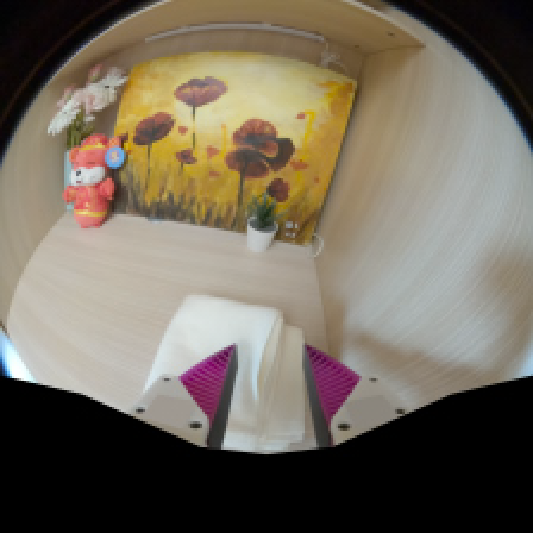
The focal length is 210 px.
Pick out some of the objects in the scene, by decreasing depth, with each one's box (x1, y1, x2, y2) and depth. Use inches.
- small potted plant: [247, 193, 283, 252]; 15.0 in
- yellow poppy painting: [114, 52, 357, 245]; 12.8 in

